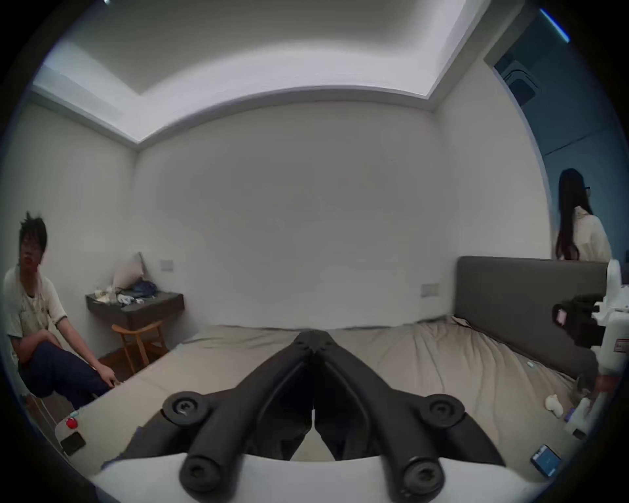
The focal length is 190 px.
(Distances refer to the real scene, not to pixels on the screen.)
Can you measure the spot at (338, 326) to the spot at (465, 318)?
1.03 metres
How much distance lies between the spot at (308, 162) and the spot at (460, 251), point to point?
1.37 metres
Tell me the distance from the viewpoint to the spot at (308, 162).
1.27 metres
What depth would a depth sensor at the camera report for the spot at (460, 251)?
1.17 metres
